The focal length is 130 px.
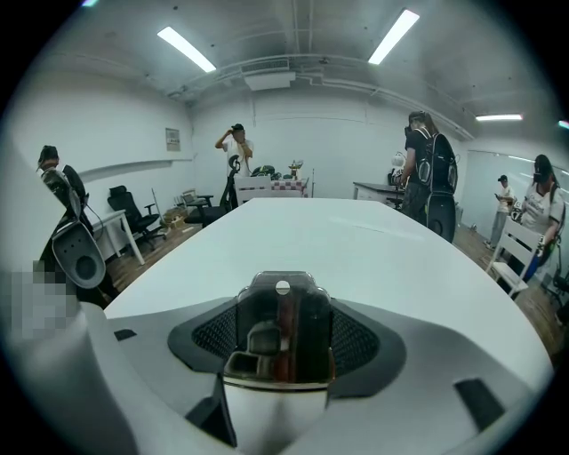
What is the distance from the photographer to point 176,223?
235.5cm

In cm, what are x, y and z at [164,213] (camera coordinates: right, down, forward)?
(-261.3, -36.0, 231.3)

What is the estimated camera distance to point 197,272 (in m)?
0.202

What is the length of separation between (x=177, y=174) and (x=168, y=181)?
0.305 meters

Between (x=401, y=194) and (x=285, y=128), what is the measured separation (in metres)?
2.636

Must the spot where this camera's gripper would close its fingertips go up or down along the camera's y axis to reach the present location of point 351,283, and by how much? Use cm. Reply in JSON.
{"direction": "down", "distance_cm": 3.0}

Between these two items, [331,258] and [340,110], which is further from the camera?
[340,110]

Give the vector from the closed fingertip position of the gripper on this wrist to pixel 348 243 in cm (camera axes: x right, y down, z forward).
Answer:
(15.6, -2.3, 19.6)

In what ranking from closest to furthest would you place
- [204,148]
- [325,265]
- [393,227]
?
[325,265] → [393,227] → [204,148]

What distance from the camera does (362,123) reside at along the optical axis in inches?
89.91

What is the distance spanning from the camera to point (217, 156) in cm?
286.3

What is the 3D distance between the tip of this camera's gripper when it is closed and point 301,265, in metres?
0.132

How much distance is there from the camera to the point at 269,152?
2.786 metres

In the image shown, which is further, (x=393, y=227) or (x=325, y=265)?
(x=393, y=227)

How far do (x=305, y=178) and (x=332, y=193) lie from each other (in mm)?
755

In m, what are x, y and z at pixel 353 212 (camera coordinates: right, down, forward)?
(0.277, -0.072, 0.513)

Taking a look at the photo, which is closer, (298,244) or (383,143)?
(298,244)

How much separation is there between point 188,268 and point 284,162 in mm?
3117

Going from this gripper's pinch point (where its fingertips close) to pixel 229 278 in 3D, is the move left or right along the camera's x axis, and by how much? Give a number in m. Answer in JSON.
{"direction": "left", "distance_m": 0.081}

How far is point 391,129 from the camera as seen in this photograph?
7.248ft

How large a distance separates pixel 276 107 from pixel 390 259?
11.447 ft

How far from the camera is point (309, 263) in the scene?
0.237 meters

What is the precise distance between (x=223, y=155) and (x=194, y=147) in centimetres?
92.3

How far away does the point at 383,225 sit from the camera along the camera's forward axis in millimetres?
400

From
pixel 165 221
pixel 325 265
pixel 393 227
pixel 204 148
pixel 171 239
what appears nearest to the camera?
pixel 325 265

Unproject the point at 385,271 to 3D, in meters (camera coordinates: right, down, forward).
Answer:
(0.182, 0.076, 0.207)

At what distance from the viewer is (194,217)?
140.6 centimetres
